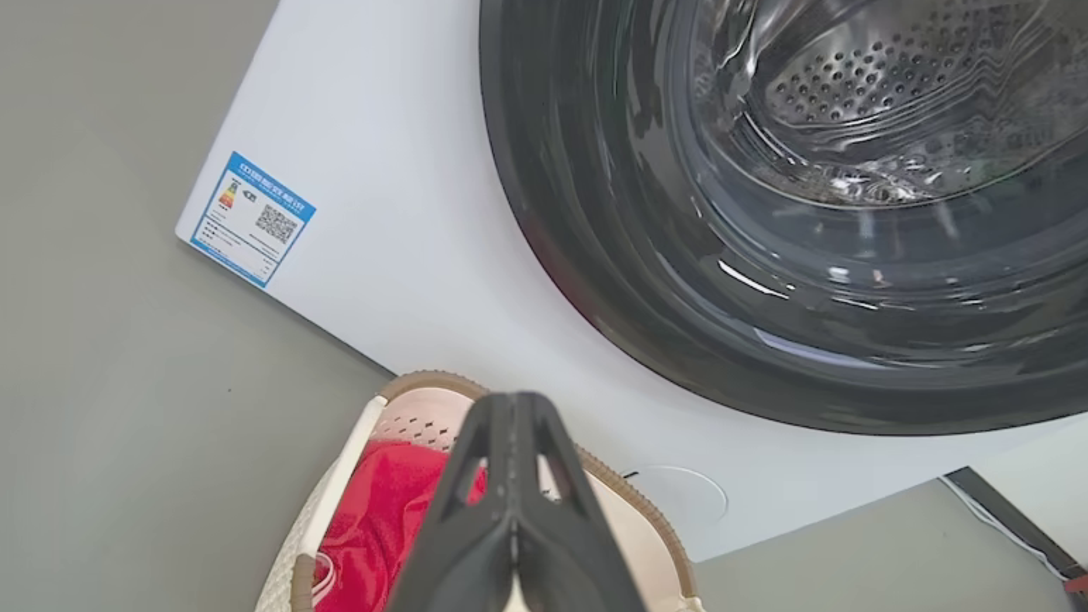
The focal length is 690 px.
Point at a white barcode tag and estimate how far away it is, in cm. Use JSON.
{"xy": [258, 216], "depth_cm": 53.0}
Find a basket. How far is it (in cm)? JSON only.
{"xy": [415, 413], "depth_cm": 50.0}
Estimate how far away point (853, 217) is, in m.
0.462
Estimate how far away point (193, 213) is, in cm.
54.5
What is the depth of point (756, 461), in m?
0.594
